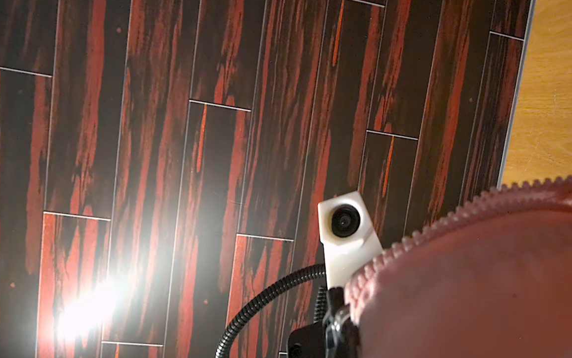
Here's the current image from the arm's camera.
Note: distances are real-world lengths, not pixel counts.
Point (247, 268) from point (149, 55), distance?
Around 0.418 metres, point to point.
Estimate the distance between the camera and point (247, 268).
Approximately 0.715 metres.
What is the distance between the camera and point (542, 107)?
I'd estimate 0.468 metres.
Who is nearer to the camera, point (402, 126) or point (188, 314)?
It's point (402, 126).
